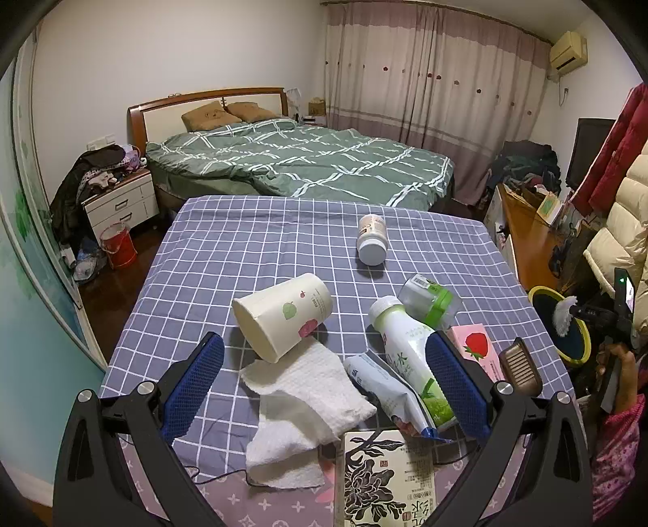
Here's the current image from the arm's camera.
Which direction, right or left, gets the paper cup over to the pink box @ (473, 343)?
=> right
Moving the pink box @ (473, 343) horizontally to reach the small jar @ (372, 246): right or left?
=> left
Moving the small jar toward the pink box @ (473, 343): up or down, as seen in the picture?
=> down
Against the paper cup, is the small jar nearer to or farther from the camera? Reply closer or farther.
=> farther
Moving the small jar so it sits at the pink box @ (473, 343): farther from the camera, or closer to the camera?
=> closer
